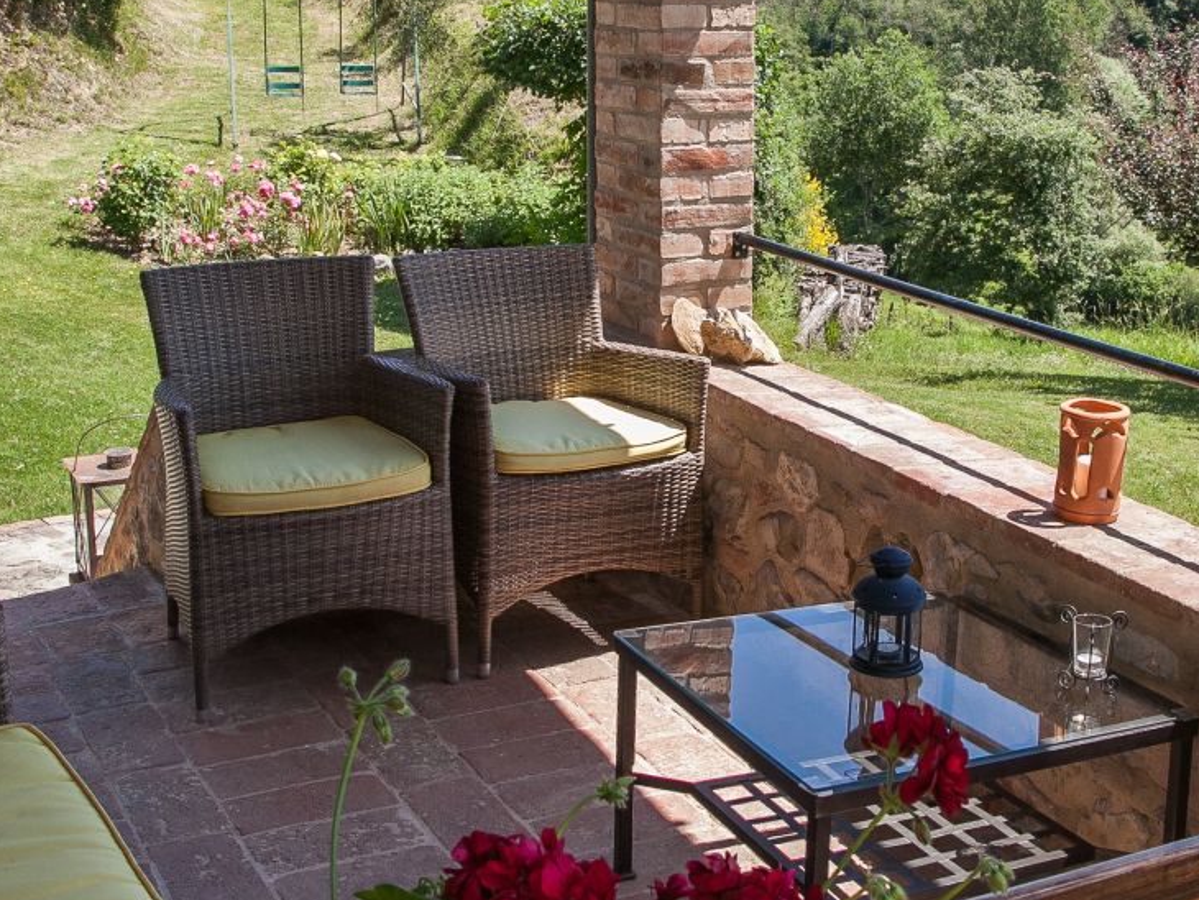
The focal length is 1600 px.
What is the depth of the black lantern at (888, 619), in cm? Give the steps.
Endpoints: (891, 544), (887, 678)
Actual span ~ 22.7 cm
Span in the image = sqrt((891 - 887)**2 + (678 - 544)**2) = 134 px
Distance = focal length * actual span / span in the image = 1600 * 22.7 / 134 = 271.0 cm
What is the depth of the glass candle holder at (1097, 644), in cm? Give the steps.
Endpoints: (1093, 612), (1093, 682)
Actual span ~ 11.8 cm
Span in the image = 682 - 612 = 70 px
Distance = focal length * actual span / span in the image = 1600 * 11.8 / 70 = 269.7 cm
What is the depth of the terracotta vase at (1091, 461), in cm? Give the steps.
Endpoints: (1097, 398), (1081, 524)
Actual span ~ 24.1 cm
Span in the image = sqrt((1097 - 1081)**2 + (524 - 398)**2) = 127 px
Distance = focal length * actual span / span in the image = 1600 * 24.1 / 127 = 303.6 cm
